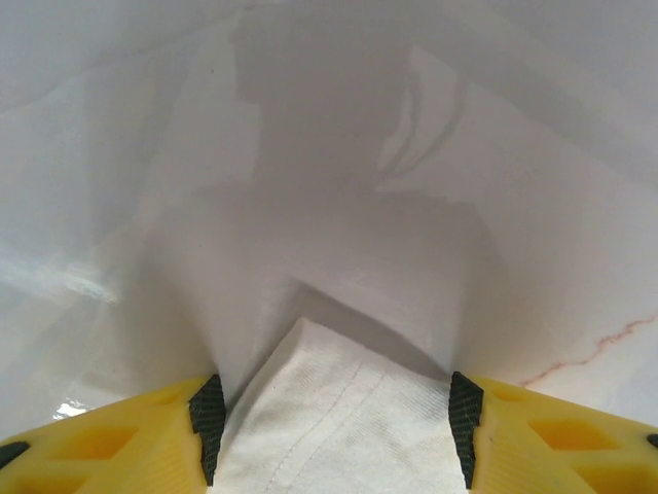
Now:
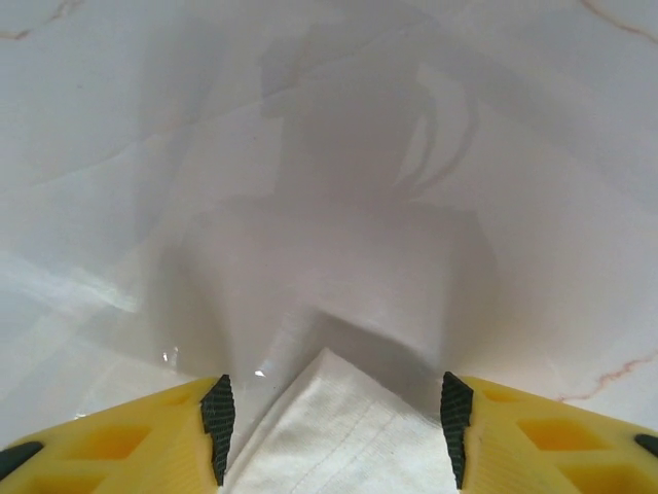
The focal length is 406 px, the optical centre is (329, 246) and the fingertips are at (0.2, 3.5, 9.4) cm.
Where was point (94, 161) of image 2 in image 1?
[25, 102]
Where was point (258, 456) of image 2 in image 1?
[237, 441]
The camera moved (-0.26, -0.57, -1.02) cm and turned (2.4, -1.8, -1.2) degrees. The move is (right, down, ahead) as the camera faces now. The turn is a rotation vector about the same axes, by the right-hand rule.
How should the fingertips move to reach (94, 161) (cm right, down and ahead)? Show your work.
Same point in image 1: (25, 102)
Lens distortion: small
With the camera's turn undone = (25, 102) rotated by (-2.4, 1.8, 1.2) degrees = (51, 118)
Shift in x = 51 − 94 = -43 px
Pixels from centre = 51 − 329 = -278 px
Depth = (focal length × move right − pixels from centre × move ahead) / shift = (406 × (-0.26) − (-278) × (-1.02)) / (-43) = (-105.56 − 283.56) / (-43) = -389.12 / (-43) = 9.0 cm
Right of the camera = (x − centre x) × depth / focal length = (94 − 329) × 9.0 / 406 = -5.2 cm
Down from the camera = (y − centre y) × depth / focal length = (161 − 246) × 9.0 / 406 = -1.9 cm
From the fingertips = (right, down, depth) − fingertips = (-5.2, -1.9, 9.0) − (0.2, 3.5, 9.4) = (-5.4, -5.4, -0.4) cm
Between the fingers? no
